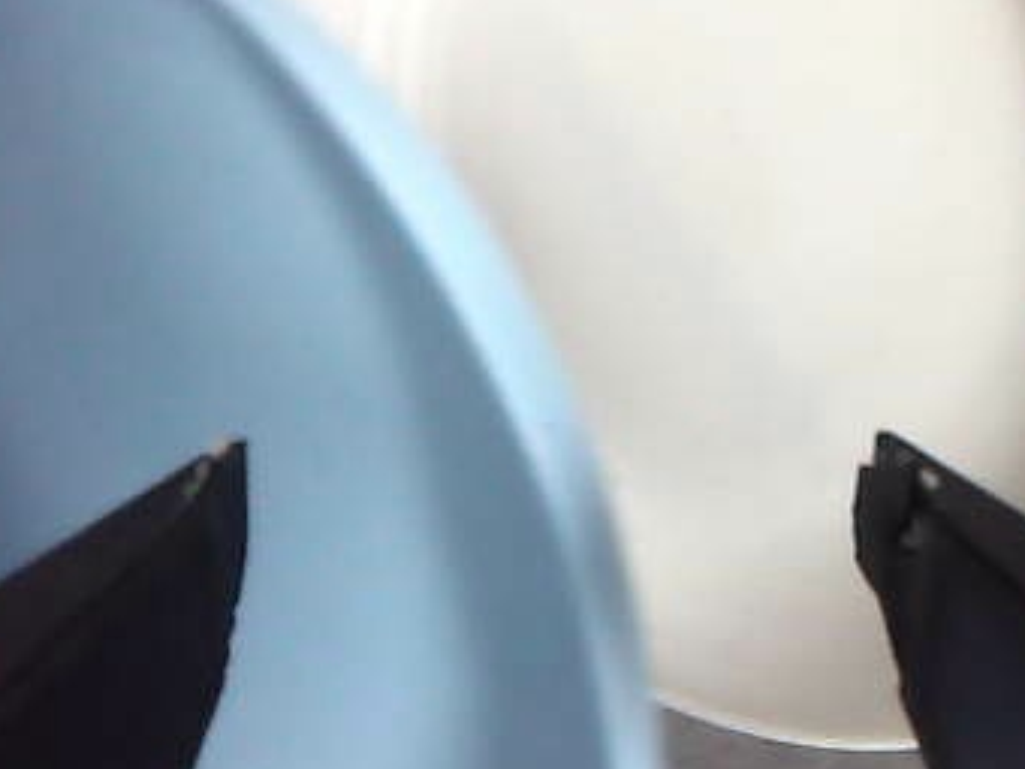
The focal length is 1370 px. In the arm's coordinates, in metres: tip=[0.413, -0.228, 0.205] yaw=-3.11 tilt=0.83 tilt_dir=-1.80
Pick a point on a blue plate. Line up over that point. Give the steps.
Blue plate: at (31, 212)
Going straight down, the gripper lands at: (474, 560)
Error right in the image ~ -0.062 m
Error up in the image ~ 0.058 m
Image right, in the arm's axes = (cos(yaw), sin(yaw)) = (cos(-3.11), sin(-3.11)) = (-1.000, -0.032)
Image up, in the arm's axes = (-sin(yaw), cos(yaw)) = (0.032, -1.000)
Move = error right * image right + error up * image up = -0.062 * (-1.000, -0.032) + 0.058 * (0.032, -1.000) = (0.064, -0.056) m
Goal = tip + move = (0.413, -0.228) + (0.064, -0.056) = (0.477, -0.284) m
Length of the move = sqrt(0.064**2 + (-0.056)**2) = 0.085 m
Lined up before moving (within 0.02 m)? 0.085 >= 0.02, so no
